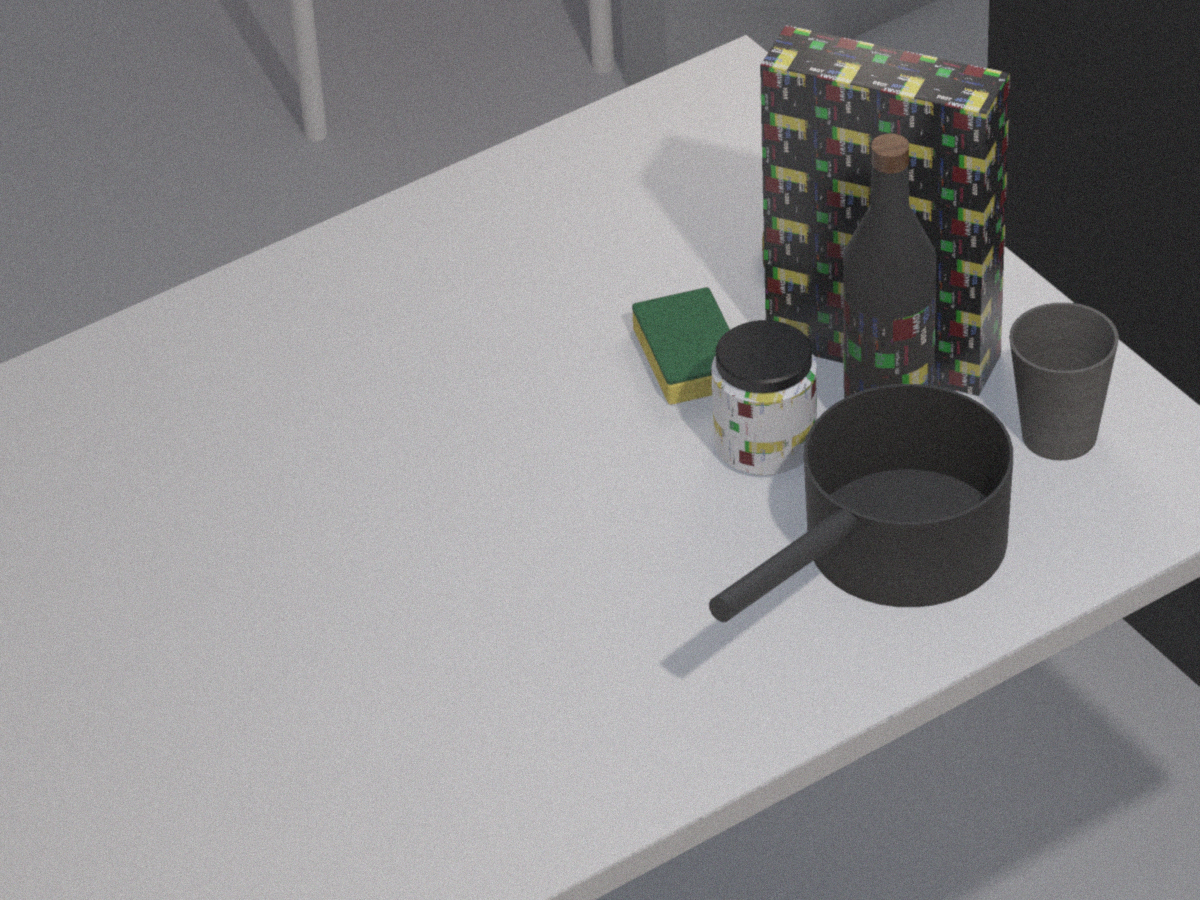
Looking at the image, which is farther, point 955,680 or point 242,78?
point 242,78

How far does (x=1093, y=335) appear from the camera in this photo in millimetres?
3352

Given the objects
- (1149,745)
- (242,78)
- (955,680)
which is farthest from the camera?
(242,78)

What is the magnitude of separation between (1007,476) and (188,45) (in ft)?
7.203

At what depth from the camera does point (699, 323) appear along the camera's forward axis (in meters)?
3.474

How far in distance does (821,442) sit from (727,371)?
3.87 inches

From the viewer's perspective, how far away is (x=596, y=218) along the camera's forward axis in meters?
3.636

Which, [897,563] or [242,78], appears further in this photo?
[242,78]

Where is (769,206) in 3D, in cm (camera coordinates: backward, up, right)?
(-338.7, 20.6, 14.3)

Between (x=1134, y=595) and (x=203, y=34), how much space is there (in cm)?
224.1

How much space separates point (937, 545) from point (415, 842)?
48.4 centimetres

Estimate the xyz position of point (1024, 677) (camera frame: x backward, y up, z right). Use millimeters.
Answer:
(-4254, -242, 451)

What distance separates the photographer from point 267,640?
3.250 meters

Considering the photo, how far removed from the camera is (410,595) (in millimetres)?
3281

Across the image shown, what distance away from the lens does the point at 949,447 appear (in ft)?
10.936

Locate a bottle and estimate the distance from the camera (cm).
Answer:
(889, 283), 325.7 cm

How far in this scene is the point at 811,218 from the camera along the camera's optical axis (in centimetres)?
337.7

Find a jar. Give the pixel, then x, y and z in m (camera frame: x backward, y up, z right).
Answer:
[763,396], at (-3.308, 0.044, 0.135)

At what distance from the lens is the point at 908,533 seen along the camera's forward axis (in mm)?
3187
